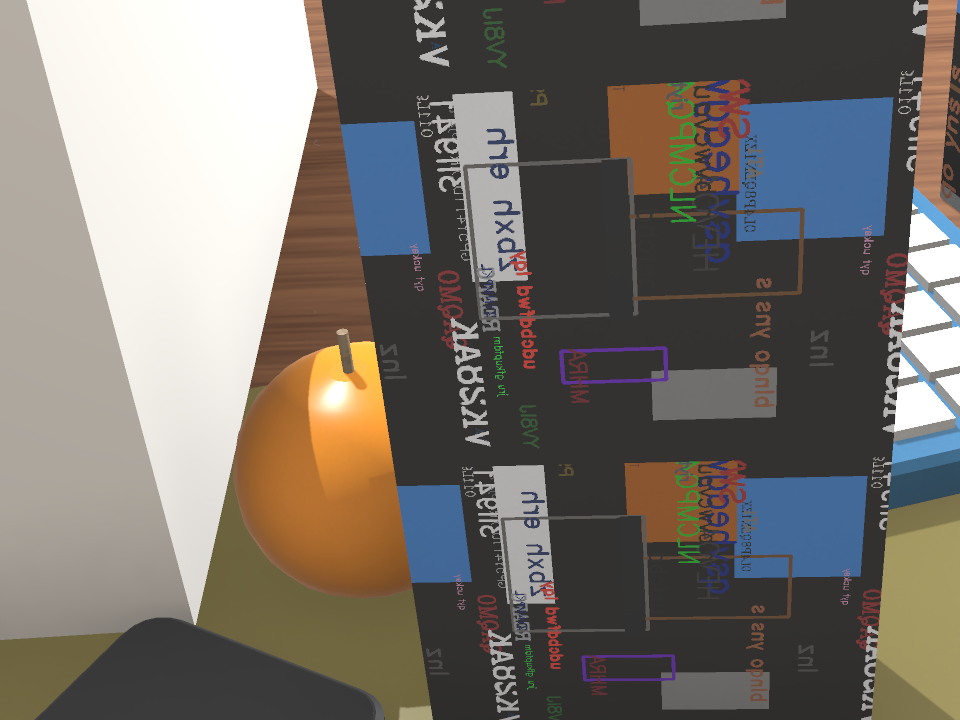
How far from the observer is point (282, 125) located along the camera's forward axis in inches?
20.13

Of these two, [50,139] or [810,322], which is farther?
[50,139]

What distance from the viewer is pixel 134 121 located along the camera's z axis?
32.8 cm

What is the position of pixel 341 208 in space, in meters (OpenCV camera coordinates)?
(-0.047, -0.051, 0.512)

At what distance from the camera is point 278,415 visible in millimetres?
328

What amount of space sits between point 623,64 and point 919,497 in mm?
179

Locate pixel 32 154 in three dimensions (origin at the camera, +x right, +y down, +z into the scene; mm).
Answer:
(-83, -38, 281)

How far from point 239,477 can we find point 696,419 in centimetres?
12.2

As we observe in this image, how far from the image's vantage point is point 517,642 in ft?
0.937

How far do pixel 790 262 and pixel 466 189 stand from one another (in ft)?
0.169

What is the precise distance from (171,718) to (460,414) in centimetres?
10.7

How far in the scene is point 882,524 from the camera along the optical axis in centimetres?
26.3

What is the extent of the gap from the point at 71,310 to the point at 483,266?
0.334 feet

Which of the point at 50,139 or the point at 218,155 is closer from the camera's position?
the point at 50,139

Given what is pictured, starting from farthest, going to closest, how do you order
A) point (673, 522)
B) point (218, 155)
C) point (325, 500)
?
point (218, 155)
point (325, 500)
point (673, 522)

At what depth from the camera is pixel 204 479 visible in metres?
0.368

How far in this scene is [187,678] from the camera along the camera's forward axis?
1.063ft

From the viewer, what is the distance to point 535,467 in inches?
10.29

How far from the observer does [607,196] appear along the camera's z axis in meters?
0.230

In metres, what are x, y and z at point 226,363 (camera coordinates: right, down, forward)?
(-0.067, 0.001, 0.401)

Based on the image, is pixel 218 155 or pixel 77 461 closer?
pixel 77 461

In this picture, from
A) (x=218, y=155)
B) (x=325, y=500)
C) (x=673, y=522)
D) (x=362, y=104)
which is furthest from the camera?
(x=218, y=155)

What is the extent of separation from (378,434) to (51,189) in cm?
8.4
